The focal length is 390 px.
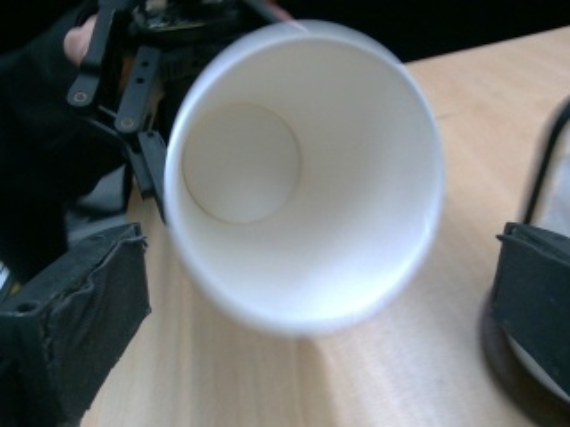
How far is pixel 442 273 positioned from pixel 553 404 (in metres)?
0.091

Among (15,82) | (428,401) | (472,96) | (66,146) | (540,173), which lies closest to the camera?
(540,173)

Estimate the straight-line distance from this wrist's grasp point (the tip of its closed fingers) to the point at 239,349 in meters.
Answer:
0.138

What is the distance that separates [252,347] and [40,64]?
0.217 meters

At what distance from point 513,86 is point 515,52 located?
10.1 centimetres

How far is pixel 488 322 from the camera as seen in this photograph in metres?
0.203

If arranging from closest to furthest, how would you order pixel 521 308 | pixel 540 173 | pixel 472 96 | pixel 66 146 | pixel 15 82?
1. pixel 521 308
2. pixel 540 173
3. pixel 15 82
4. pixel 66 146
5. pixel 472 96

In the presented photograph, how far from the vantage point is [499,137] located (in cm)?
34.3

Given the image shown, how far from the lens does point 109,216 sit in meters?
1.430

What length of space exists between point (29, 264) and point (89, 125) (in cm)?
35.8

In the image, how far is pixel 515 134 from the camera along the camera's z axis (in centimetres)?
34.4

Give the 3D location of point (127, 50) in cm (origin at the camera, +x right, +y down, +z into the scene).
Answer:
(-7.2, -7.5, 17.7)

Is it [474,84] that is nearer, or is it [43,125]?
[43,125]

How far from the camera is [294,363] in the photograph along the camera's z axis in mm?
213

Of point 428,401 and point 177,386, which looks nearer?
point 428,401

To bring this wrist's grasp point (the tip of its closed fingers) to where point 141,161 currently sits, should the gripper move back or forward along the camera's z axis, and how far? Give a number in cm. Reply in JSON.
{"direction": "forward", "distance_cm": 4.1}

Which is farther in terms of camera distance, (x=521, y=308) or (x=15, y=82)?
(x=15, y=82)

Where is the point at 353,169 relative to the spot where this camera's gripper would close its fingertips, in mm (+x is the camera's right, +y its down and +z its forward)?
(18, -24, 41)

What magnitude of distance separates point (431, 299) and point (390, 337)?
1.42 inches

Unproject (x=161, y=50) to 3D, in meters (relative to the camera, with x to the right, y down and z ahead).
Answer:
(-0.056, -0.074, 0.176)

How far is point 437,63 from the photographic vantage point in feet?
1.613

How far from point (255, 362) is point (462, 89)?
370mm

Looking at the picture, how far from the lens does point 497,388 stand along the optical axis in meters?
0.186

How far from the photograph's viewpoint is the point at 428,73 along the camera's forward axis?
471 mm

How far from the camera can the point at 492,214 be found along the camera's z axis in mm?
275

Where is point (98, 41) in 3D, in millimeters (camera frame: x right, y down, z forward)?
(-79, -73, 164)

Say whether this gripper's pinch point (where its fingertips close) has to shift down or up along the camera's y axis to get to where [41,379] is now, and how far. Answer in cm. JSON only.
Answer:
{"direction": "down", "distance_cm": 1.9}
